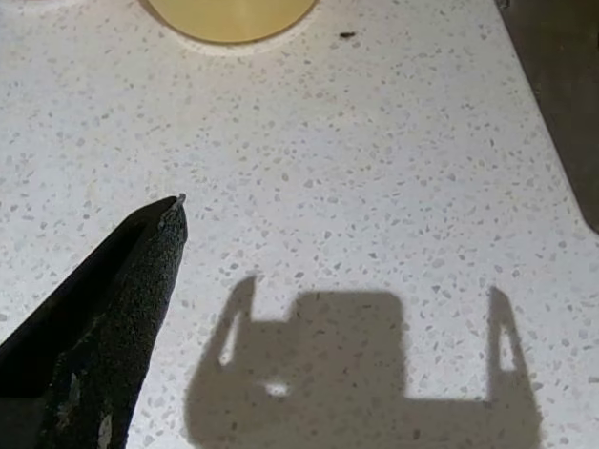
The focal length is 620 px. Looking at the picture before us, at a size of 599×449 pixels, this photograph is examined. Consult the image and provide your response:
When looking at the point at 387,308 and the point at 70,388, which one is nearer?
the point at 70,388

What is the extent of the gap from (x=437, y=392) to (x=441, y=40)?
198 mm

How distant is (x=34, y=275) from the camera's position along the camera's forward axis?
29.6 centimetres

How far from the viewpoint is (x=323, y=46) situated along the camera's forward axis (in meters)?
0.348

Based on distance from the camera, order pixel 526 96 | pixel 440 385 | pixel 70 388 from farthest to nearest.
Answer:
pixel 526 96 > pixel 440 385 > pixel 70 388

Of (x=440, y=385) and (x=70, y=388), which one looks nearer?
(x=70, y=388)

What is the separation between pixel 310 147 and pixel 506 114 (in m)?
0.104

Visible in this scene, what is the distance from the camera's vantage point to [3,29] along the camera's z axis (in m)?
0.368

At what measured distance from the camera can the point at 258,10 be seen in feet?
1.069

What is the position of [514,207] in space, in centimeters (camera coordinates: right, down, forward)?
(10.4, -0.8, 29.2)

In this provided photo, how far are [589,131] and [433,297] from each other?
0.401m

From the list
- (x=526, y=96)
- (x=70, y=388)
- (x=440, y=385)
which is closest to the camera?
(x=70, y=388)

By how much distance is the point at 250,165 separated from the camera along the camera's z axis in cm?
31.4

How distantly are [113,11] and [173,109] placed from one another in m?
0.081

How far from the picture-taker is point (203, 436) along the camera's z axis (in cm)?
25.5

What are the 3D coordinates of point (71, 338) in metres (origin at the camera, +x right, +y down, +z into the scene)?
(-0.032, 0.016, 0.089)

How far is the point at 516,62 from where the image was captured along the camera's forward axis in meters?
0.337

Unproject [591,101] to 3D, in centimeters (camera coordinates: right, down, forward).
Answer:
(29.2, -12.3, 59.7)

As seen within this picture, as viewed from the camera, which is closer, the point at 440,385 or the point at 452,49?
the point at 440,385

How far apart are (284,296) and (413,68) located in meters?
0.148

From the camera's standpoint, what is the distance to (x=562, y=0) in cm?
65.5

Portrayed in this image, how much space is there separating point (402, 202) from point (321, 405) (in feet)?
0.341

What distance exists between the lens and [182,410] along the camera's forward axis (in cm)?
26.0
